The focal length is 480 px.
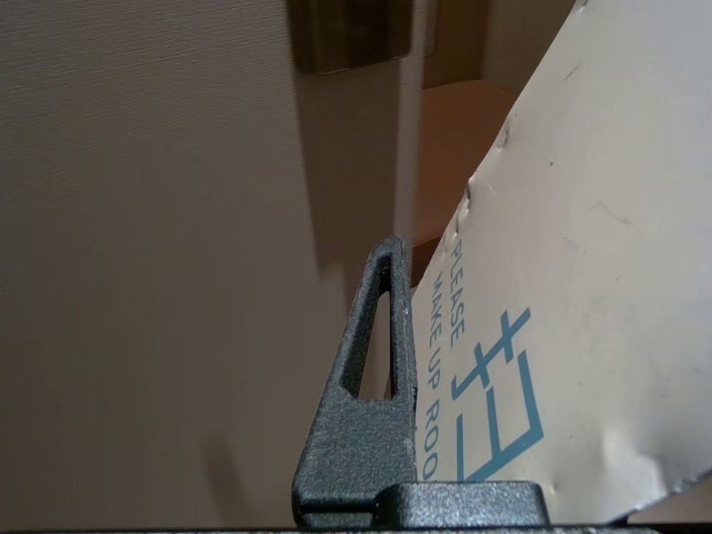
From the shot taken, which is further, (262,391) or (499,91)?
(499,91)

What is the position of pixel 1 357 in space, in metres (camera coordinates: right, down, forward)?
(-0.203, 0.052, 0.289)

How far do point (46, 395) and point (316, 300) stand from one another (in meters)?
0.20

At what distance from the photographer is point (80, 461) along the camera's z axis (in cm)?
36.5

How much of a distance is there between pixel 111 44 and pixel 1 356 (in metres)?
0.19

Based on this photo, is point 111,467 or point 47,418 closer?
point 47,418

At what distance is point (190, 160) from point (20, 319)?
13.1cm

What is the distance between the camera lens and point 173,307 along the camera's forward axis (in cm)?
33.7

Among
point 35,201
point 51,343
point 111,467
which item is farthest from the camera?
point 111,467

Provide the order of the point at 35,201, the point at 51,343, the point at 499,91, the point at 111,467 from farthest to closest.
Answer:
the point at 499,91 > the point at 111,467 > the point at 51,343 > the point at 35,201

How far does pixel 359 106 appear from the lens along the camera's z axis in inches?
12.94

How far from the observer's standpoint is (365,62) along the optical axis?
0.29 m

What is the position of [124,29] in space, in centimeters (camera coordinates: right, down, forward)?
(-10.8, -11.2, 23.4)

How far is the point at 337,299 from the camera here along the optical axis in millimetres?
428

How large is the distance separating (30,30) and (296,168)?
6.09 inches

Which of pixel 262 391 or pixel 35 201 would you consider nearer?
pixel 35 201

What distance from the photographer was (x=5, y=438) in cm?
31.9

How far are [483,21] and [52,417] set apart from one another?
43.22 inches

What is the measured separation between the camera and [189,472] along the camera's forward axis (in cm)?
44.3

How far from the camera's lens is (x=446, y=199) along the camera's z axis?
75.6cm

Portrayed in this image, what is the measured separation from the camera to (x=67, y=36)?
22.4 centimetres

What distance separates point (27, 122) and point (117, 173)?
0.150 ft

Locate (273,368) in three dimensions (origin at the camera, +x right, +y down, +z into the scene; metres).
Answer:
(-0.072, 0.090, 0.432)
